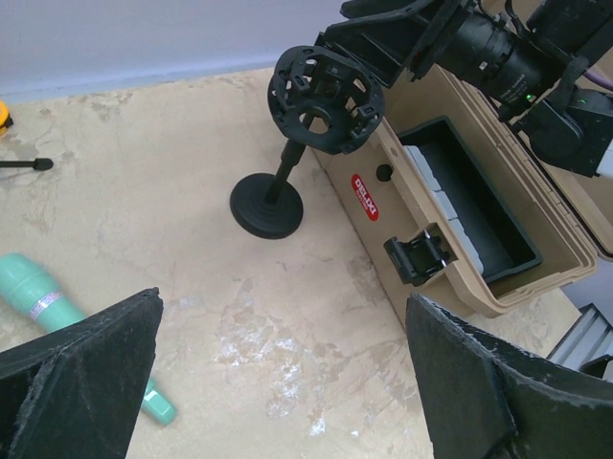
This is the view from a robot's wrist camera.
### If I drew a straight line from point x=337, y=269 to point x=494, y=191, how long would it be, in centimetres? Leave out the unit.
26.9

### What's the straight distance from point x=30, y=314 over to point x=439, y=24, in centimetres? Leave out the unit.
46.6

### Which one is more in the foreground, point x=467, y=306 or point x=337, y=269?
point x=467, y=306

